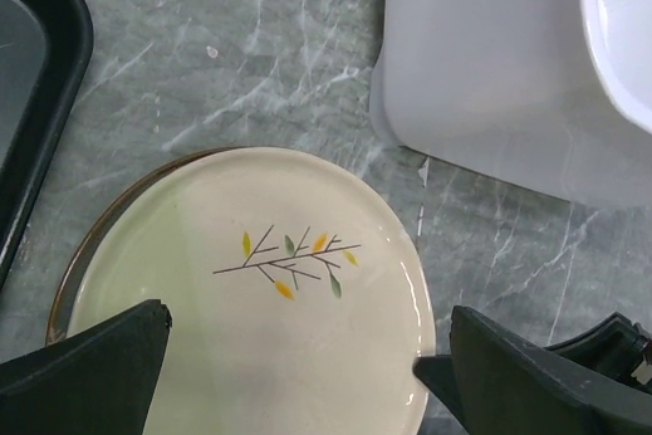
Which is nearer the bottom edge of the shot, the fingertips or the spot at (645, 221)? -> The fingertips are closer to the bottom edge than the spot at (645, 221).
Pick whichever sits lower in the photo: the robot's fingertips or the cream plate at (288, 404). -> In the photo, the cream plate at (288, 404) appears lower than the robot's fingertips.
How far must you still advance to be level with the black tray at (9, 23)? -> 5.5 in.
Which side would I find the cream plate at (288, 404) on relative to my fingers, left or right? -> I'd say left.
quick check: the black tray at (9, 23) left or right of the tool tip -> From what I can see, left.
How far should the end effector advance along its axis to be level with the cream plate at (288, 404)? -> 1.0 in ahead.
